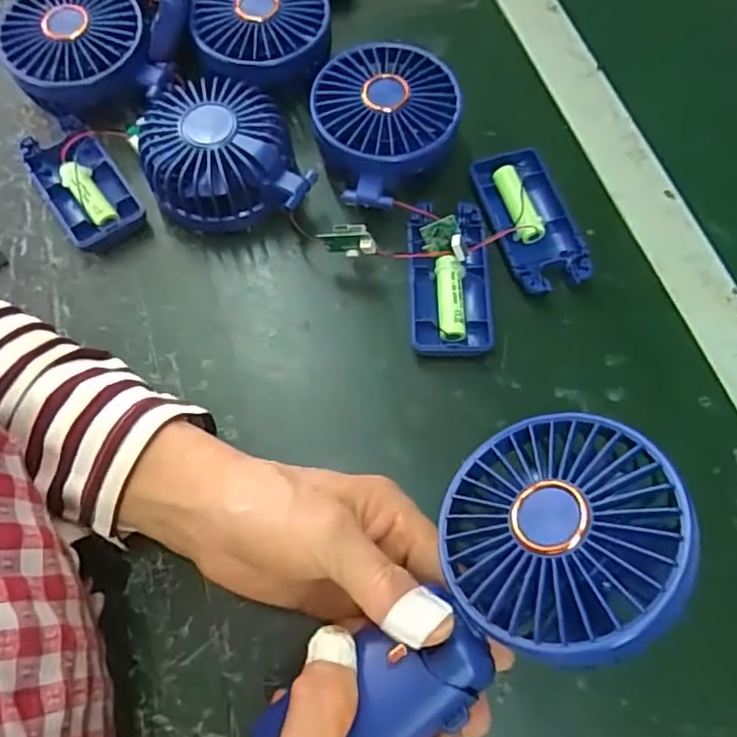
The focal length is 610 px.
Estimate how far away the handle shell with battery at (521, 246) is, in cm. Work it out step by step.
Endpoints: (488, 157), (549, 292)
Actual span ≈ 8.9 cm
Apparent span = √((549 - 488)² + (292 - 157)²) = 148 px
Depth = focal length × actual span / apparent span = 610 × 8.9 / 148 = 36.7 cm
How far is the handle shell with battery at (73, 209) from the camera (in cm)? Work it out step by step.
Endpoints: (31, 137), (104, 252)
Actual span ≈ 8.4 cm
Apparent span = √((104 - 31)² + (252 - 137)²) = 136 px
Depth = focal length × actual span / apparent span = 610 × 8.4 / 136 = 37.7 cm
